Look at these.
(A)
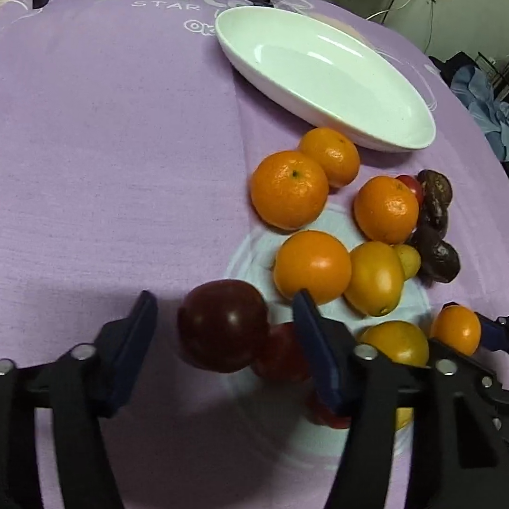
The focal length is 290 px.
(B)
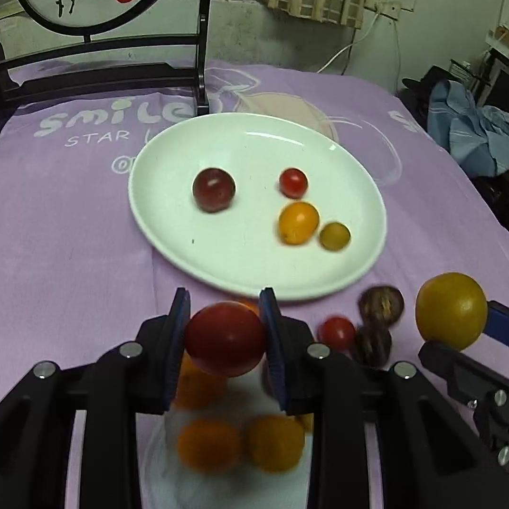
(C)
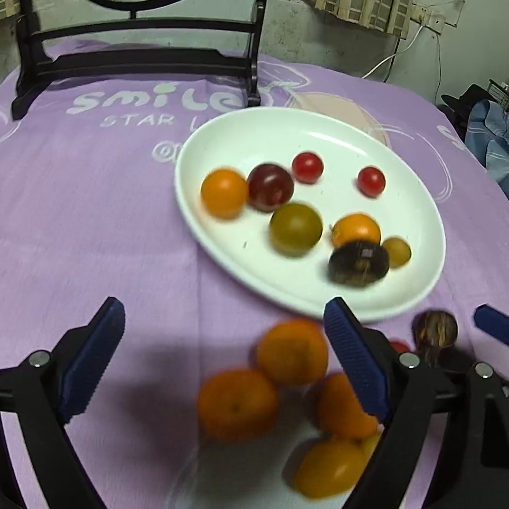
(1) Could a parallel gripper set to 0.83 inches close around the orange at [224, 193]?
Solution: no
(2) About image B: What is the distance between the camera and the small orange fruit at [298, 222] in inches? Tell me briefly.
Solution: Maybe 10 inches.
